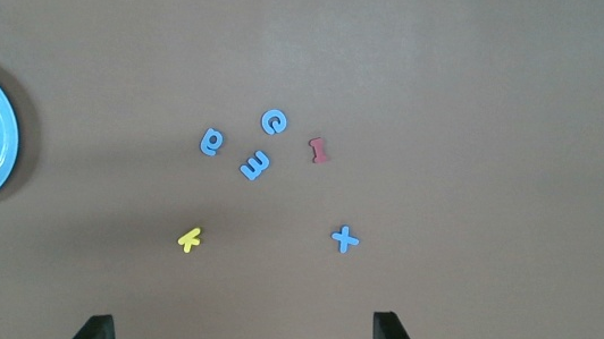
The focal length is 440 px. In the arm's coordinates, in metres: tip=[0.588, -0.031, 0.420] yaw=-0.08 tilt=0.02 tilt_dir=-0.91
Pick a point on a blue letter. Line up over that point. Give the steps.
Blue letter: pixel (257, 167)
Going straight down, the gripper lands at: (258, 165)
Offset right in the picture ≈ -0.002 m
Offset up in the picture ≈ -0.002 m
Picture right, in the arm's axes = (cos(yaw), sin(yaw)) = (cos(-0.08), sin(-0.08)) = (0.997, -0.080)
Picture up, in the arm's axes = (-sin(yaw), cos(yaw)) = (0.080, 0.997)
Move = offset right × picture right + offset up × picture up = -0.002 × (0.997, -0.080) + (-0.002) × (0.080, 0.997) = (-0.002, -0.002) m
New position = tip + move = (0.588, -0.031) + (-0.002, -0.002) = (0.586, -0.033) m
Distance to move = √((-0.002)² + (-0.002)²) = 0.003 m
Already lined up (within 0.02 m)? 0.003 < 0.02, so yes
